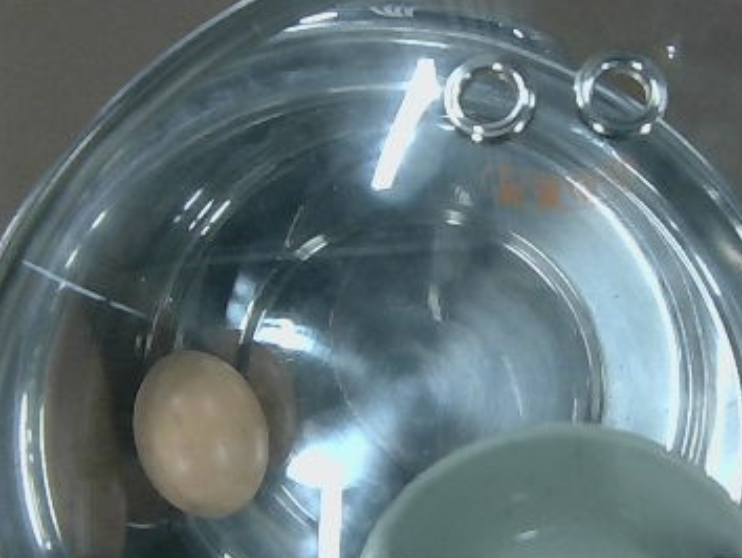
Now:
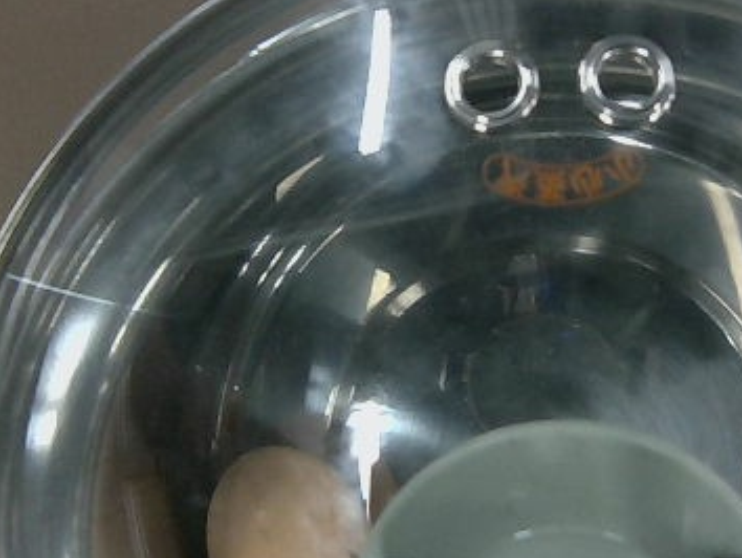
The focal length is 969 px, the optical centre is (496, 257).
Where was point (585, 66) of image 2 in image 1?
moved
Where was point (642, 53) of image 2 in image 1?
moved
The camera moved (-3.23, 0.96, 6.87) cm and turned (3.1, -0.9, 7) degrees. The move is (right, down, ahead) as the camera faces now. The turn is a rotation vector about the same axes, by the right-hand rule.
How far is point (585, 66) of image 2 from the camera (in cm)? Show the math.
Same point in image 1: it moved, so can't triangulate
Depth ≈ 20.7 cm
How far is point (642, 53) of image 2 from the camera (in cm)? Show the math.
Same point in image 1: it moved, so can't triangulate
Depth ≈ 20.4 cm
